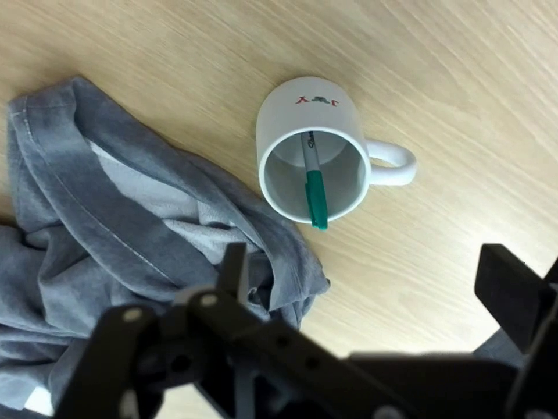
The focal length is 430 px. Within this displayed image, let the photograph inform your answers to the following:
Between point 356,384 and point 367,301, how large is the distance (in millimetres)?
487

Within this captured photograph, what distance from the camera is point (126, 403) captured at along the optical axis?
3.19 inches

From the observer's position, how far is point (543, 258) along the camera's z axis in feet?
1.687

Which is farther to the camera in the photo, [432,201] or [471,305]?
[471,305]

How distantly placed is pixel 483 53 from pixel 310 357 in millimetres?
387

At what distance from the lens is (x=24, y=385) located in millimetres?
558

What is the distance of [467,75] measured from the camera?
395mm

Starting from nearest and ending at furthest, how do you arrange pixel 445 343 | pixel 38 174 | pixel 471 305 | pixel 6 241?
pixel 38 174 → pixel 6 241 → pixel 471 305 → pixel 445 343

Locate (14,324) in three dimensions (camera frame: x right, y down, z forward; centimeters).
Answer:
(-28.9, 12.6, 46.7)

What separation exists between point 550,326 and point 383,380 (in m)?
0.041

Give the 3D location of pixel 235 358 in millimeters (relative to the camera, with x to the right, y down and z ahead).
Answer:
(-10, 33, 95)

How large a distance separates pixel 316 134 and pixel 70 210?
249mm

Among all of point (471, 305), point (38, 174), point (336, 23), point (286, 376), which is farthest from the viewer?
point (471, 305)

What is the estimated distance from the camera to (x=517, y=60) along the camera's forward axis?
38.9 cm

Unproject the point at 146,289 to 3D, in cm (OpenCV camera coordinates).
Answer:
(-13.5, 8.2, 43.6)

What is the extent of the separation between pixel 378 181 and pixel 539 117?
8.03 inches

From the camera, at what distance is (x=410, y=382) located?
0.088 metres

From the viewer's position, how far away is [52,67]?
0.380 metres

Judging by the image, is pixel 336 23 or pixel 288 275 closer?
pixel 336 23

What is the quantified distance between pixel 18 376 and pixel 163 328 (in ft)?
1.815

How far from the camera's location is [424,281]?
20.85 inches

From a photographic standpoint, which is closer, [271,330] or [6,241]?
[271,330]

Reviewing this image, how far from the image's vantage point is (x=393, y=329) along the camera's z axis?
1.884ft
